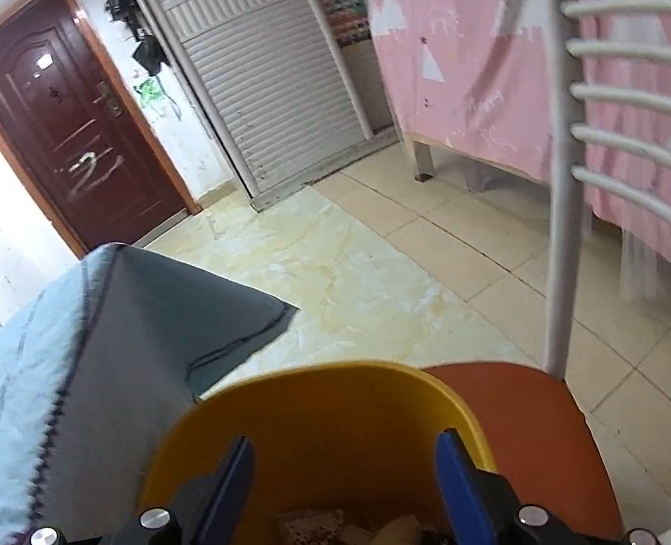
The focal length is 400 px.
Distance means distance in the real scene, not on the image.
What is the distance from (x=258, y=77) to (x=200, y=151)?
2.678 ft

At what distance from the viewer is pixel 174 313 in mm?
350

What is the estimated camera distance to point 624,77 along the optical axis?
0.670 meters

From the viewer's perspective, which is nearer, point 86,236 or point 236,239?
point 236,239

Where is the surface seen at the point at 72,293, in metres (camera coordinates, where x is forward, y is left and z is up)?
(0.242, 0.192, -0.006)

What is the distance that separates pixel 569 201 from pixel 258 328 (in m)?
0.334

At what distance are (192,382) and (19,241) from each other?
2630mm

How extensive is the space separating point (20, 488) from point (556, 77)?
429 mm

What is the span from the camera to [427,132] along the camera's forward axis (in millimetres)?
1503

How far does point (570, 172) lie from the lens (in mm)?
290

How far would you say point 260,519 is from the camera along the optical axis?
30.3 centimetres

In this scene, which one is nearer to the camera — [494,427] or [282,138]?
[494,427]

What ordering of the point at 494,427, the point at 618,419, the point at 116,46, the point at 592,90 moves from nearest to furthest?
the point at 592,90, the point at 494,427, the point at 618,419, the point at 116,46

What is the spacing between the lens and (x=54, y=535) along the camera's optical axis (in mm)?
53

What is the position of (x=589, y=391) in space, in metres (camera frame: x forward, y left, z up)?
(0.769, -0.611, -0.258)

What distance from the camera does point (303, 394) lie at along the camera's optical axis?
0.871ft

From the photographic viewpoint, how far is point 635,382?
0.730 metres

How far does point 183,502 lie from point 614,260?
1343 mm

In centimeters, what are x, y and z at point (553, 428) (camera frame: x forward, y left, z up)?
(35.8, -24.0, -16.1)

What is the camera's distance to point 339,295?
1.356 metres

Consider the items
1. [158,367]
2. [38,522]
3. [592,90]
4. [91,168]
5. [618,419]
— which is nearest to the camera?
[38,522]

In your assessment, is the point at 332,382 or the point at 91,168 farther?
the point at 91,168

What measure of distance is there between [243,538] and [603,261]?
1247 millimetres
